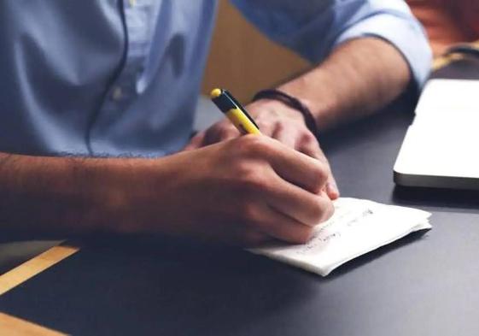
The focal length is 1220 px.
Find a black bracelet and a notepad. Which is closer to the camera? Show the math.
Black bracelet: pixel (290, 104), depth ≈ 121.7 cm
Notepad: pixel (349, 235), depth ≈ 95.0 cm
Comparison: 95.0 < 121.7
Closer: notepad
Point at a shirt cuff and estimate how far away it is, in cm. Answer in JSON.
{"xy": [400, 39], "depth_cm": 137.3}
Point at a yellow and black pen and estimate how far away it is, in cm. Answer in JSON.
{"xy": [234, 112], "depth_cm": 99.1}
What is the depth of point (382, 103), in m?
1.291
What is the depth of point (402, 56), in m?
1.349
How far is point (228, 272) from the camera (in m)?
0.918
